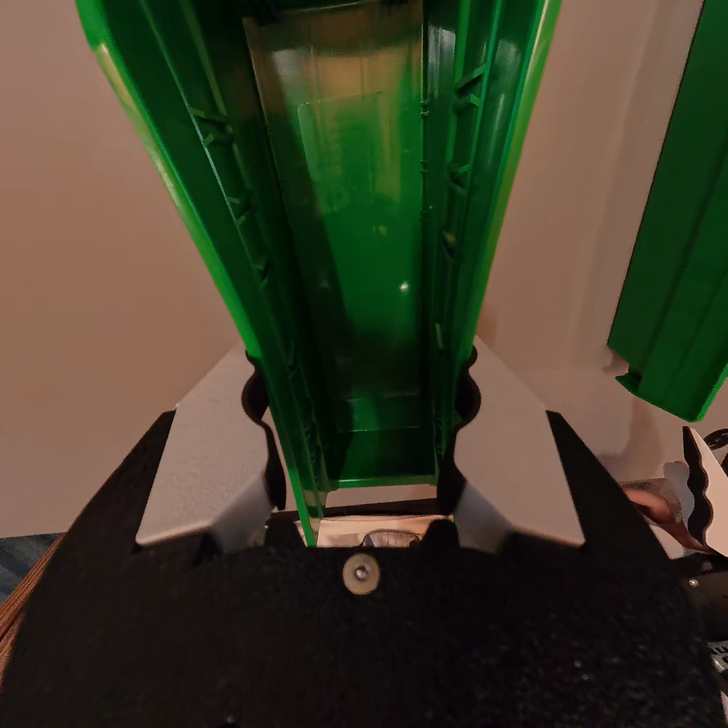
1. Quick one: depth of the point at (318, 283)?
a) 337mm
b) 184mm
b
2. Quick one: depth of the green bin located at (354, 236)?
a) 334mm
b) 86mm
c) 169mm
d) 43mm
c
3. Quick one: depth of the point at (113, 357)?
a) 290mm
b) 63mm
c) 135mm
a
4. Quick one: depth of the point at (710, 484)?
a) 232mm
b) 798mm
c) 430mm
a
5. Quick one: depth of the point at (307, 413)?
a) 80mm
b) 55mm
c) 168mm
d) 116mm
c
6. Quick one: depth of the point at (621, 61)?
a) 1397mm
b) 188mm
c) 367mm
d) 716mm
b
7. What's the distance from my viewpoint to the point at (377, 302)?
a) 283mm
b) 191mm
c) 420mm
b
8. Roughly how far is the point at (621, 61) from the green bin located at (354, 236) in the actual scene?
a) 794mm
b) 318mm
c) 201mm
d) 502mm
c
